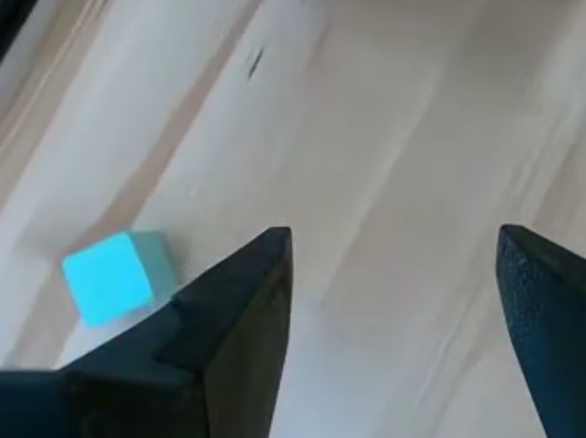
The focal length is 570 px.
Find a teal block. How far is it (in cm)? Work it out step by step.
Pixel: (122, 280)
Opposite edges: (106, 239), (132, 310)
Size in pixels = √((132 - 106)² + (310 - 239)²) = 76 px
Physical size ≈ 2.9 cm
Depth = focal length · physical size / size in pixels = 570 · 2.9 / 76 = 21.8 cm
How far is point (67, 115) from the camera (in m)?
0.259
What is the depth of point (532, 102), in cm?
24.7
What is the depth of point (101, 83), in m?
0.260
